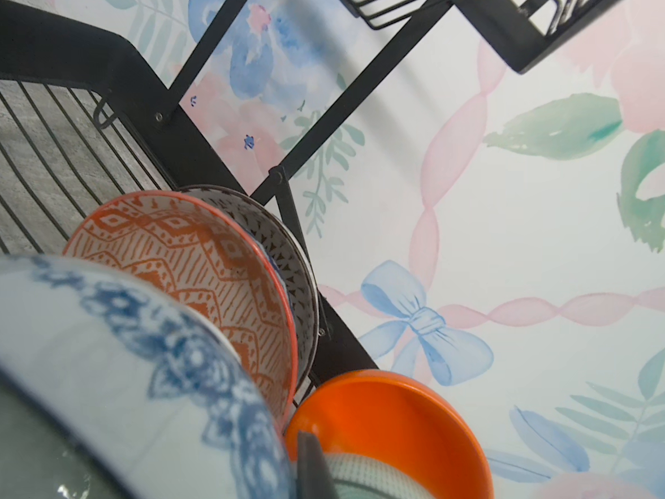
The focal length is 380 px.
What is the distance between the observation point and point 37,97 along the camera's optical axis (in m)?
0.254

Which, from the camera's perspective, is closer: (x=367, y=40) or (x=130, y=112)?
(x=130, y=112)

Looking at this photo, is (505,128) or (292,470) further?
(505,128)

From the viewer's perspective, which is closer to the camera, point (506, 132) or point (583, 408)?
point (506, 132)

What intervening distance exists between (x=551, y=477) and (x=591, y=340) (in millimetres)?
151

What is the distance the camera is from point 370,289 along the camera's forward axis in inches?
15.47

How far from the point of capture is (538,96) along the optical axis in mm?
317

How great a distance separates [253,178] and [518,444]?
37.0 centimetres

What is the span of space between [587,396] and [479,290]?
13.6cm

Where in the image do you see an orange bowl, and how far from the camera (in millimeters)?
(398, 429), 222 millimeters

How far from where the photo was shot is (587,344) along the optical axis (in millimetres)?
377

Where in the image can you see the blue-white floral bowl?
(92, 369)

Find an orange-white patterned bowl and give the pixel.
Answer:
(198,276)

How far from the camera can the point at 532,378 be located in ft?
1.301

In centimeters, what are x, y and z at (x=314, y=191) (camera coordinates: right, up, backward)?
(-2.1, 5.3, -36.8)

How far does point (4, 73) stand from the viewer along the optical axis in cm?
20.4

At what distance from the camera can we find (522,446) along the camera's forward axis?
42.2 cm

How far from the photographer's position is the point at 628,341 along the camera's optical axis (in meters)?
0.370

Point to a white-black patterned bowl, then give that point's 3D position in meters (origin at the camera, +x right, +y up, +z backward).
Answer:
(290,246), at (-0.020, 0.001, -0.167)

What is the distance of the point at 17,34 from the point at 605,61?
39.2 cm

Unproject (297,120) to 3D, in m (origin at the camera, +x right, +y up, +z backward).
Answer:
(-0.035, 0.112, -0.349)
